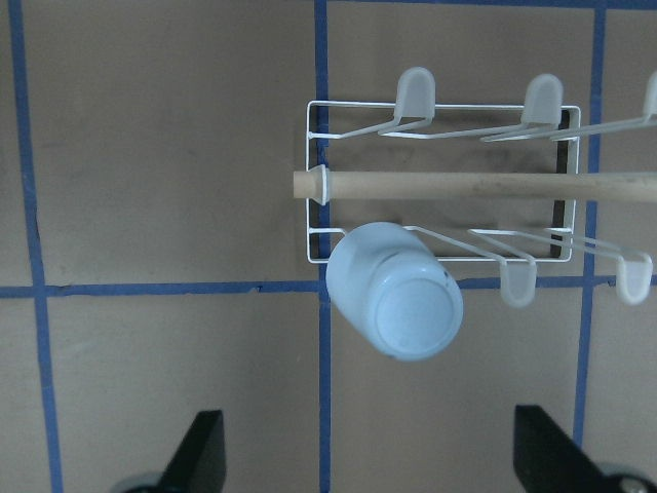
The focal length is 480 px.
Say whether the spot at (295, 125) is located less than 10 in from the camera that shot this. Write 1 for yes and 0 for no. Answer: 0
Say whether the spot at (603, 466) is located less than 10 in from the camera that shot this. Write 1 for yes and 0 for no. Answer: 0
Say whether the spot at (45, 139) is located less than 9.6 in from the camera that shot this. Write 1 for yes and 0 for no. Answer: 0
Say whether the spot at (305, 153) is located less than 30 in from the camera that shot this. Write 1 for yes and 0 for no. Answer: 1
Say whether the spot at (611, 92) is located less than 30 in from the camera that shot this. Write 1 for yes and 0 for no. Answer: 1
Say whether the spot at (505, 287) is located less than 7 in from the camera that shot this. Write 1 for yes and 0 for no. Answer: 0
